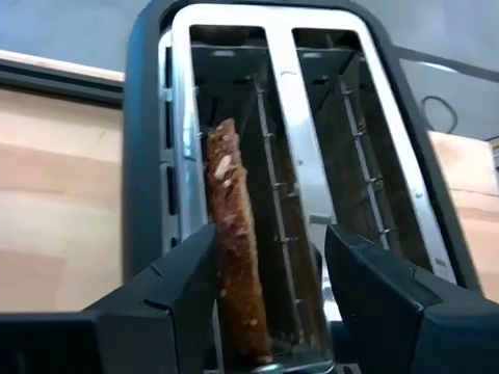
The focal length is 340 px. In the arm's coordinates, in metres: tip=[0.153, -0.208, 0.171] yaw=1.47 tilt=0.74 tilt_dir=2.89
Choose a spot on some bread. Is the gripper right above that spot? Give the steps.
Bread: pixel (241, 297)
Spot straight below the gripper: (228, 291)
Offset right in the picture ≈ -0.010 m (measured parallel to the ground, though from here the point appears right of the landing spot)
Offset up in the picture ≈ -0.015 m
Picture right, in the arm's axes = (cos(yaw), sin(yaw)) = (cos(1.47), sin(1.47)) = (0.101, 0.995)
Picture up, in the arm's axes = (-sin(yaw), cos(yaw)) = (-0.995, 0.101)
Move = offset right · picture right + offset up · picture up = -0.010 · (0.101, 0.995) + (-0.015) · (-0.995, 0.101) = (0.014, -0.011) m
New position = tip + move = (0.153, -0.208) + (0.014, -0.011) = (0.167, -0.219) m
Distance to move = √(0.014² + (-0.011)²) = 0.018 m
Lined up (within 0.02 m)? 0.018 < 0.02, so yes
